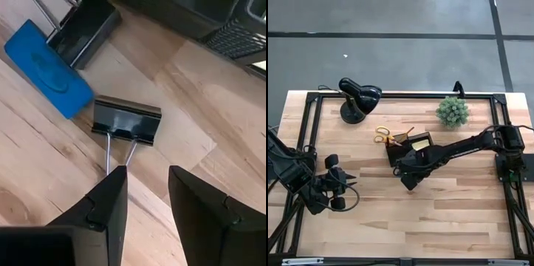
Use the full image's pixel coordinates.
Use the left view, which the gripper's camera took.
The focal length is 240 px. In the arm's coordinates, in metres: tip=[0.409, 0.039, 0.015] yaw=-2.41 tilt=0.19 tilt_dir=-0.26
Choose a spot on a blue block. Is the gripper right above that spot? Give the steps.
Blue block: at (48, 68)
Spot straight below the gripper: (151, 160)
Gap right in the picture ≈ -0.051 m
Gap up in the picture ≈ 0.048 m
Picture right, in the arm's axes = (cos(yaw), sin(yaw)) = (cos(-2.41), sin(-2.41)) = (-0.744, -0.668)
Picture up, in the arm's axes = (-sin(yaw), cos(yaw)) = (0.668, -0.744)
Move = gap right · picture right + gap up · picture up = -0.051 · (-0.744, -0.668) + 0.048 · (0.668, -0.744) = (0.070, -0.002) m
New position = tip + move = (0.409, 0.039) + (0.070, -0.002) = (0.479, 0.037) m
Distance to move = √(0.070² + (-0.002)²) = 0.070 m
Lined up (within 0.02 m)? 0.070 ≥ 0.02, so no
